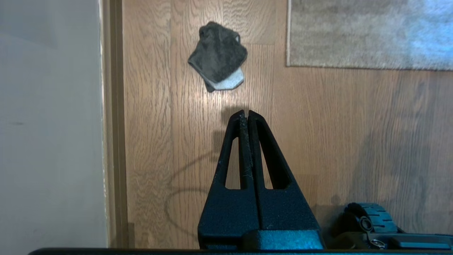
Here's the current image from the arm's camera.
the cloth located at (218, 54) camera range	52.0cm
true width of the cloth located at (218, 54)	11.8cm
